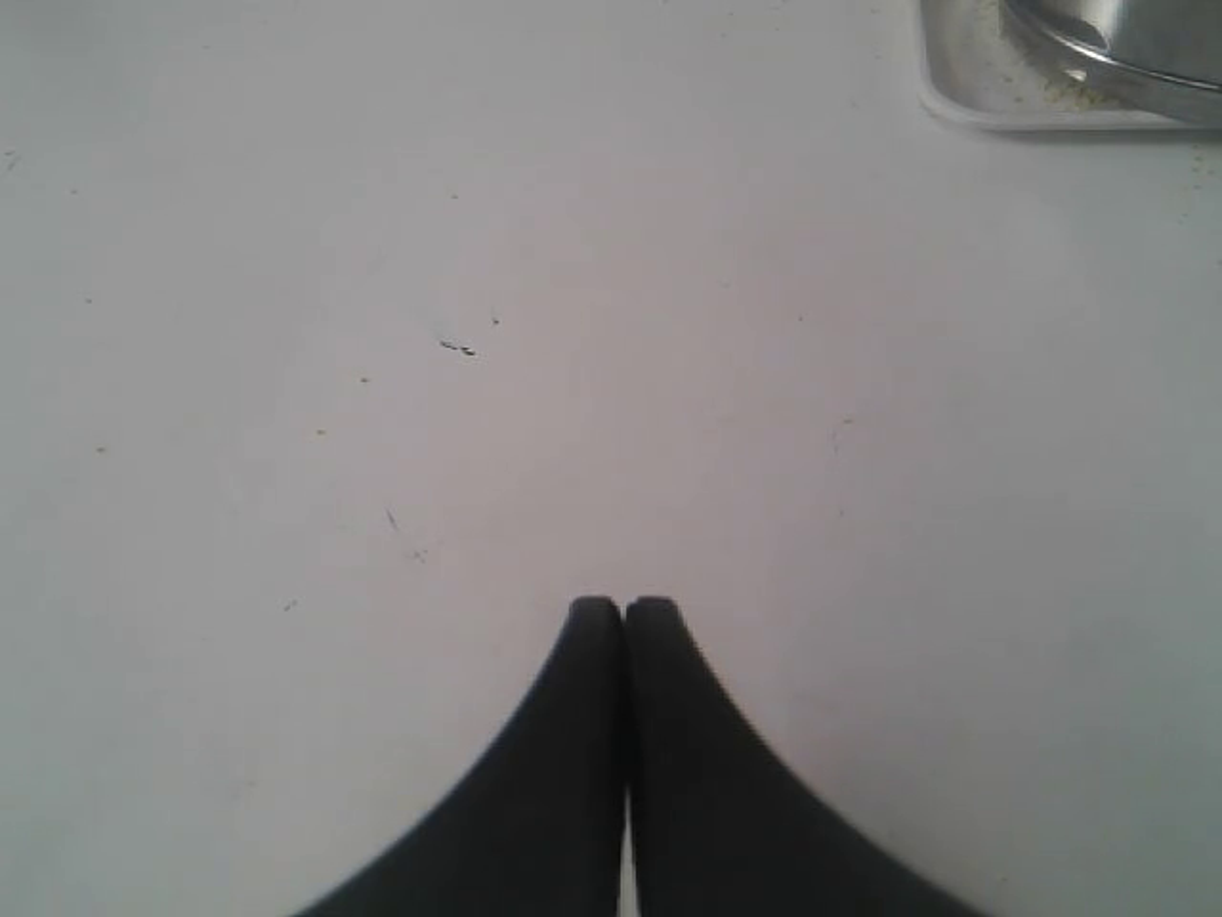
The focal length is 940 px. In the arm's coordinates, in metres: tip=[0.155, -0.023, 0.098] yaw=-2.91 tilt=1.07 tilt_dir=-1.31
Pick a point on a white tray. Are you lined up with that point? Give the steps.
White tray: pixel (978, 81)
Spot straight below the gripper: (645, 899)
Offset right in the picture ≈ 0.144 m
Offset up in the picture ≈ 0.303 m
Picture right, in the arm's axes = (cos(yaw), sin(yaw)) = (cos(-2.91), sin(-2.91)) = (-0.973, -0.230)
Picture up, in the arm's axes = (-sin(yaw), cos(yaw)) = (0.230, -0.973)
Move = offset right · picture right + offset up · picture up = 0.144 · (-0.973, -0.230) + 0.303 · (0.230, -0.973) = (-0.070, -0.328) m
New position = tip + move = (0.155, -0.023) + (-0.070, -0.328) = (0.085, -0.351) m
Distance to move = √((-0.070)² + (-0.328)²) = 0.335 m
Lined up (within 0.02 m)? 0.335 ≥ 0.02, so no
